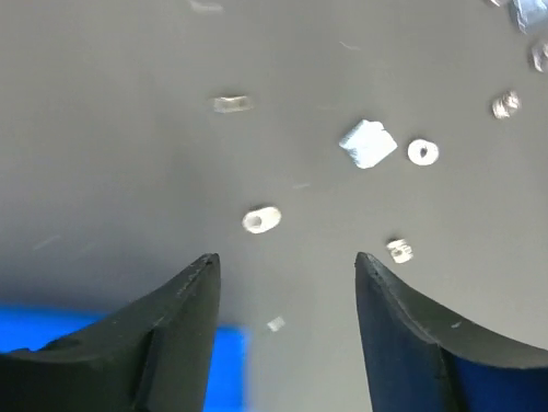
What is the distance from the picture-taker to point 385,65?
0.235 metres

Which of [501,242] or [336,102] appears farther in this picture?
[501,242]

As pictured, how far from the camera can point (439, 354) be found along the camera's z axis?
0.066 m

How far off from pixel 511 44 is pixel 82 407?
0.884 ft

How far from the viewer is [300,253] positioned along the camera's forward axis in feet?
0.849

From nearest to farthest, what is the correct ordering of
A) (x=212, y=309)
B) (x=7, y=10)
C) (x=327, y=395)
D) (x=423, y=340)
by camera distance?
(x=423, y=340) → (x=212, y=309) → (x=7, y=10) → (x=327, y=395)

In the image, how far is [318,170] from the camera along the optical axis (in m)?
0.247

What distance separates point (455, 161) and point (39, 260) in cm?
25.0

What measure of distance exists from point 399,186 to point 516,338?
0.143m

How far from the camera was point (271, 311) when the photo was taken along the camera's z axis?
0.267m

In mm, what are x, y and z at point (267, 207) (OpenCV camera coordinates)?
(-4, 1, 249)

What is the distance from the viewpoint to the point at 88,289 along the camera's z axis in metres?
0.253

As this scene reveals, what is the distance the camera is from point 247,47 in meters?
0.227

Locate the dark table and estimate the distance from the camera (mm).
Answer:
(93,110), 228 mm

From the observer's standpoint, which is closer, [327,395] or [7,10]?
[7,10]

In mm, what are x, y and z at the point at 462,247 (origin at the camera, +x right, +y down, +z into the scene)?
(119, 26, 267)

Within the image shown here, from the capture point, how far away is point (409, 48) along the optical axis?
9.20 inches

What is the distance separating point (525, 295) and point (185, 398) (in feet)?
0.856
